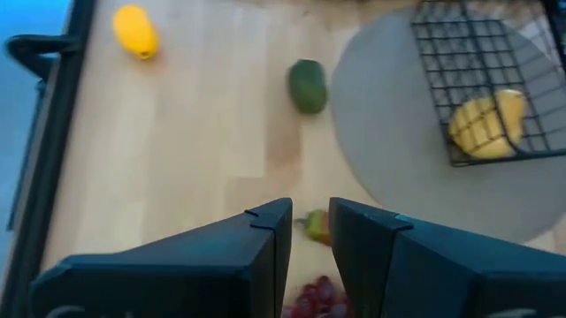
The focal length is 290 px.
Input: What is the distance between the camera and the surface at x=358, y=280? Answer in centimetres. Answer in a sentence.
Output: Its depth is about 7.7 cm.
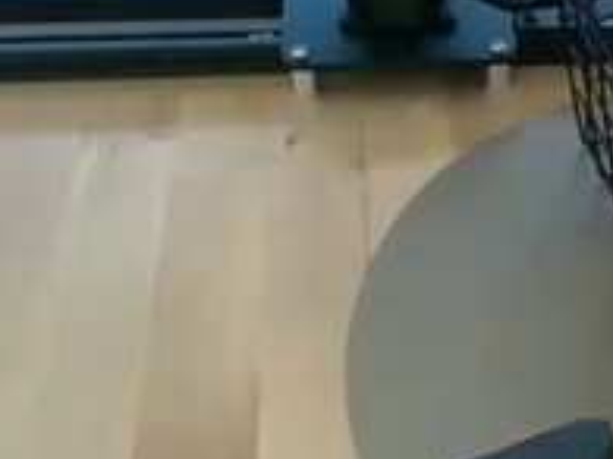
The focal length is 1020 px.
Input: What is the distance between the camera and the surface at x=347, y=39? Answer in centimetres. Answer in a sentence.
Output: Its depth is about 58.7 cm.
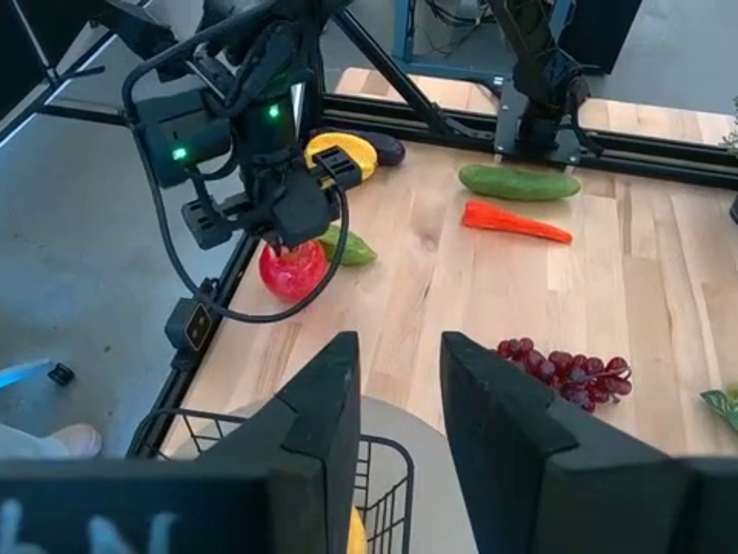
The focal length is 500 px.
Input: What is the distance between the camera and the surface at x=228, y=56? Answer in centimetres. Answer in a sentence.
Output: Its depth is about 37.6 cm.
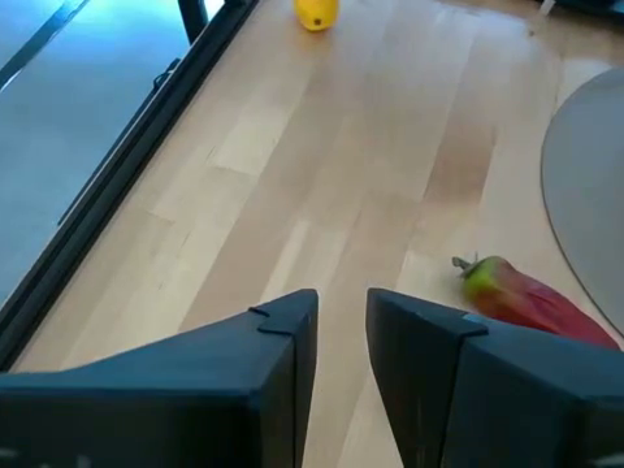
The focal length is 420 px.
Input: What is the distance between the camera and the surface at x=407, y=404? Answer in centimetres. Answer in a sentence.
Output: Its depth is about 7.8 cm.
